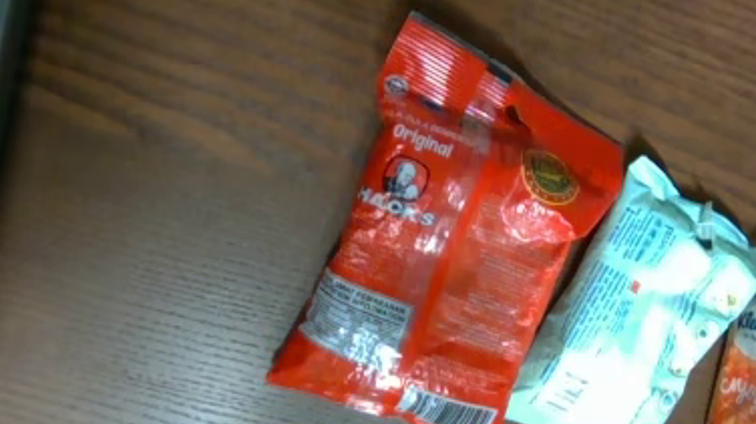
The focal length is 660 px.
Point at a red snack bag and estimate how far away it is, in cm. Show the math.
Position in the image: (493, 175)
Endpoints: (389, 415), (518, 81)
Span in pixels = sqrt((518 - 389)^2 + (415 - 81)^2) = 358 px
True span: about 15.0 cm
Depth = focal length * true span / span in pixels = 660 * 15.0 / 358 = 27.7 cm
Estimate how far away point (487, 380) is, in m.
0.279
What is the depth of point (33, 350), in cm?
29.3
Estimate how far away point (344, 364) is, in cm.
27.5
